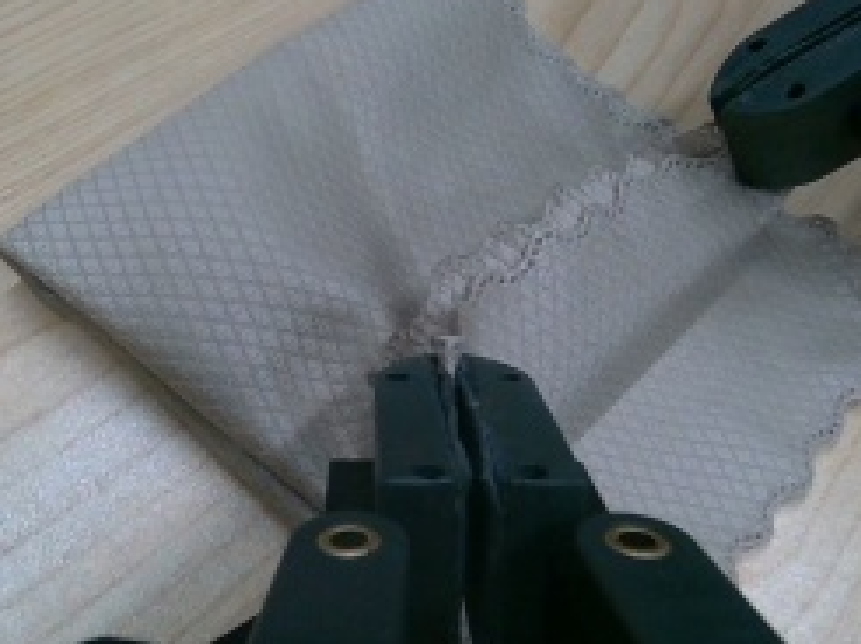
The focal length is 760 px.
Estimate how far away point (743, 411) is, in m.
0.126
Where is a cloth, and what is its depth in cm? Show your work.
Pixel: (411, 194)
Edge pixels: (210, 95), (772, 506)
Apparent span = √((772 - 210)² + (506 - 95)²) = 696 px
Actual span ≈ 11.1 cm
Depth = focal length × actual span / apparent span = 760 × 11.1 / 696 = 12.1 cm
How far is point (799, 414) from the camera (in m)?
0.133
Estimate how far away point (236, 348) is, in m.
0.102
